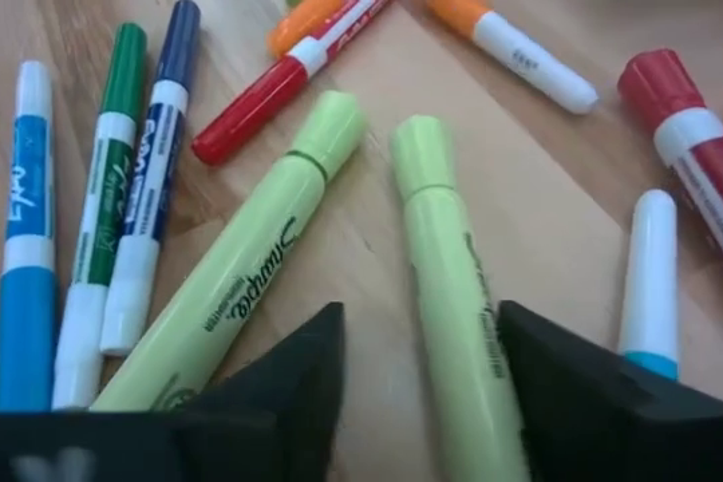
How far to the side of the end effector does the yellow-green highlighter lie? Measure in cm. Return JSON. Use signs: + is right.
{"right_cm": 0.4}

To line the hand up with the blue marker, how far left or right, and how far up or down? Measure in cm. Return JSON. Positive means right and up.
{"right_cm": -9.6, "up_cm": 1.6}

